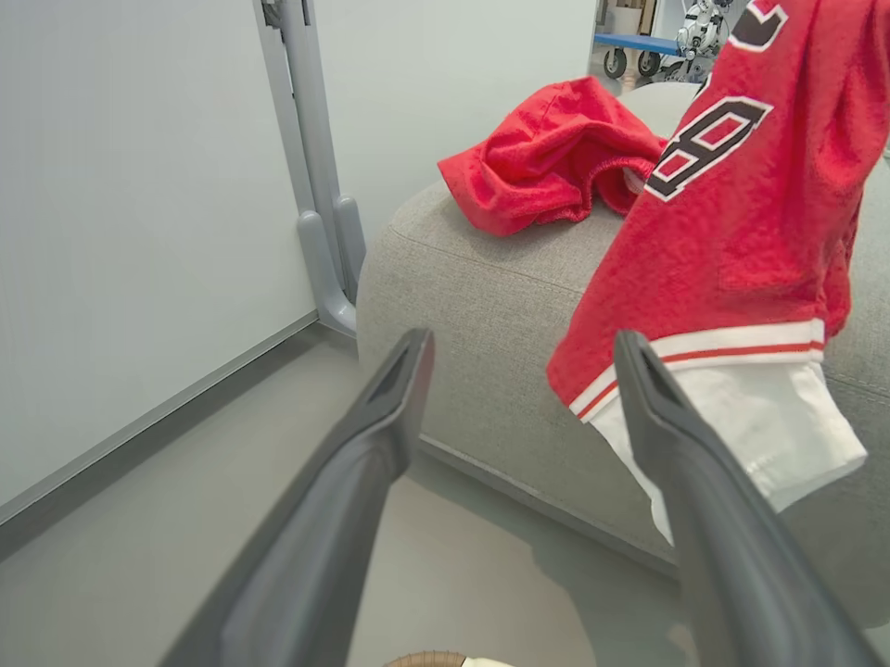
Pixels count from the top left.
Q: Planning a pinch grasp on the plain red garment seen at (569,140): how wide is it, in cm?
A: My estimate is 10.1 cm.
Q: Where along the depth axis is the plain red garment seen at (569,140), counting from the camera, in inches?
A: Somewhere near 13.5 in.
